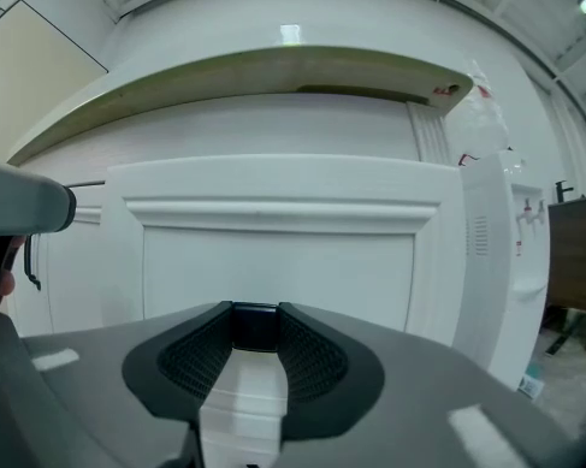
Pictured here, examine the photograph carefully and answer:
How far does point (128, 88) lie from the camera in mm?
112

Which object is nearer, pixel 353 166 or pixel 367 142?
pixel 353 166

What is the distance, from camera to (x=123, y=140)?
15.4 centimetres

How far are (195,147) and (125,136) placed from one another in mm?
118

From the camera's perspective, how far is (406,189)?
12.9 cm

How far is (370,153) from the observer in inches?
6.39

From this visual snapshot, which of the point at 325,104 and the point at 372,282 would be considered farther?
the point at 325,104

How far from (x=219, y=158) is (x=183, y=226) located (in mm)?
60

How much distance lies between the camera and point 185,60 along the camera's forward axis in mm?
107

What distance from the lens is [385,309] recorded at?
0.136 meters

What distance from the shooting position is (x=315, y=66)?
0.434 ft

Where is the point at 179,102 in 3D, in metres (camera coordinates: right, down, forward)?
(-0.128, -0.154, 0.155)

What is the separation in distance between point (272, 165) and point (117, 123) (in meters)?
0.249

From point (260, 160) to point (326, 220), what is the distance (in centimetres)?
6.4

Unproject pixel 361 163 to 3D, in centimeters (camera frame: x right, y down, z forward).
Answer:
(5.2, -5.1, 12.7)

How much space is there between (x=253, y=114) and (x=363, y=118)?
4.49 inches

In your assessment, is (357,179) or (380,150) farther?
(380,150)

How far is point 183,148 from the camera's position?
0.158 metres

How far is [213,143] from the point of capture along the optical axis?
0.522ft

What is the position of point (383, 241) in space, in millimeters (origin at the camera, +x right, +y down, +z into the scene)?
(69, 6, 136)

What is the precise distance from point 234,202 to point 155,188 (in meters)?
0.068
